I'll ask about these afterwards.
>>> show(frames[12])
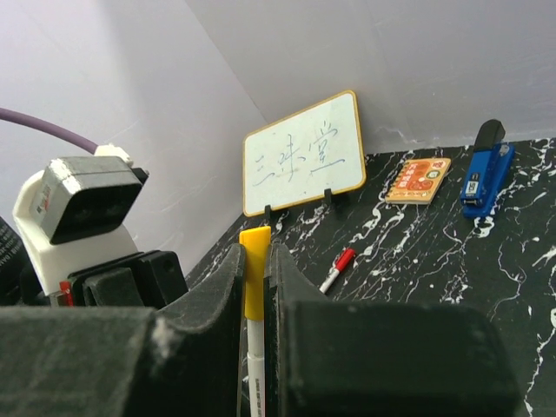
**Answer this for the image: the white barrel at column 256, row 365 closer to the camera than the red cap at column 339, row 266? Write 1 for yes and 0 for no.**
1

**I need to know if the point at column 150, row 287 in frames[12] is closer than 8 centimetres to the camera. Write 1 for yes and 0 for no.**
0

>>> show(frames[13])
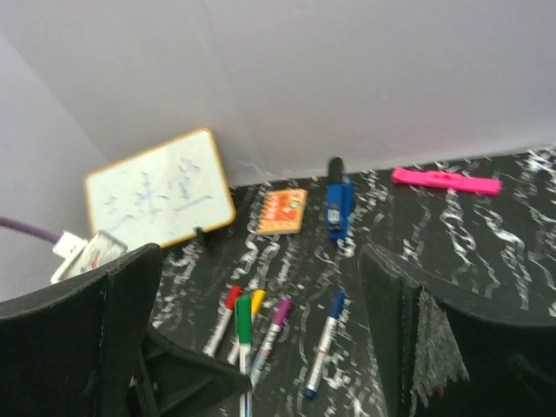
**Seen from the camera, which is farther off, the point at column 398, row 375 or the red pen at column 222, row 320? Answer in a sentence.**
Of the point at column 398, row 375 and the red pen at column 222, row 320, the camera is farther from the red pen at column 222, row 320.

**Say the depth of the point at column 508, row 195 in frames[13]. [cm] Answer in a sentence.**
The distance from the camera to the point at column 508, row 195 in frames[13] is 49.7 centimetres.

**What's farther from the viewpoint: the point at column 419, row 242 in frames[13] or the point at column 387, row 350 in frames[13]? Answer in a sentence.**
Ranking the point at column 419, row 242 in frames[13] and the point at column 387, row 350 in frames[13] by depth, the farther comes out as the point at column 419, row 242 in frames[13].

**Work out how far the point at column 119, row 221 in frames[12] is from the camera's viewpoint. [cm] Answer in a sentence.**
The depth of the point at column 119, row 221 in frames[12] is 19.9 centimetres.

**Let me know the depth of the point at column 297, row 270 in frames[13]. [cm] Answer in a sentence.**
From the lens, the point at column 297, row 270 in frames[13] is about 53.6 centimetres away.

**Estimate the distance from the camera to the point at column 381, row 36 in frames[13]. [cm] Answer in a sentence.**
The range from the camera to the point at column 381, row 36 in frames[13] is 49.6 centimetres.

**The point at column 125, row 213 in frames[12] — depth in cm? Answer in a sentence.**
The camera sees the point at column 125, row 213 in frames[12] at a depth of 19.7 centimetres.

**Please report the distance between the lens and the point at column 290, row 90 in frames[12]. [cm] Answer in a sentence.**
The distance between the lens and the point at column 290, row 90 in frames[12] is 79.8 centimetres.

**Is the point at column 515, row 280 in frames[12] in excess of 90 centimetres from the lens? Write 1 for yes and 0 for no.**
0

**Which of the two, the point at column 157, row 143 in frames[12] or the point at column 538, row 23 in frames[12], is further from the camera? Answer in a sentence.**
Checking the point at column 157, row 143 in frames[12] against the point at column 538, row 23 in frames[12], the farther from the camera turns out to be the point at column 157, row 143 in frames[12].

